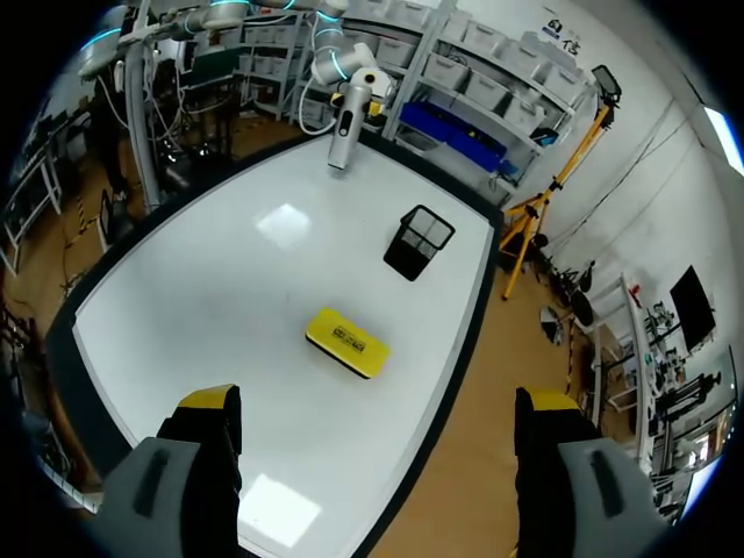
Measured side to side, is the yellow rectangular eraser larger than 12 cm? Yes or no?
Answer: No.
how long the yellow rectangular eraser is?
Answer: I'd say 10.8 cm.
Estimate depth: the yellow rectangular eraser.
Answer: Its depth is about 30.7 cm.
